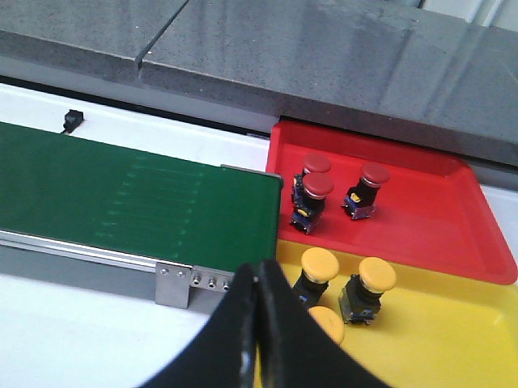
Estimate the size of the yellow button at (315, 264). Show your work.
True size ≈ 3.7 cm
Endpoints: (301, 264), (338, 264)
Size in the image = 338 - 301 = 37 px
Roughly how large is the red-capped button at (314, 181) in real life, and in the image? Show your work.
True size ≈ 3.5 cm
Endpoints: (307, 174), (327, 194)
Size in the image = √((327 - 307)² + (194 - 174)²) = 28 px
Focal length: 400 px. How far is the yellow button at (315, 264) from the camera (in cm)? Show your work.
Distance = focal length · true size / size in the image = 400 · 3.7 / 37 = 40.0 cm
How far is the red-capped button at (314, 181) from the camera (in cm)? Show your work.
Distance = focal length · true size / size in the image = 400 · 3.5 / 28 = 50.0 cm
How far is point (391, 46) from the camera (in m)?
0.819
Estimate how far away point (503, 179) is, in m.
0.662
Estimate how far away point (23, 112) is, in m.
0.603
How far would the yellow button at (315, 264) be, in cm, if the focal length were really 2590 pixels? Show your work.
Distance = focal length · true size / size in the image = 2590 · 3.7 / 37 = 259.0 cm
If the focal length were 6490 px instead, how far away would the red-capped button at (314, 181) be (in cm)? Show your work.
Distance = focal length · true size / size in the image = 6490 · 3.5 / 28 = 811.2 cm
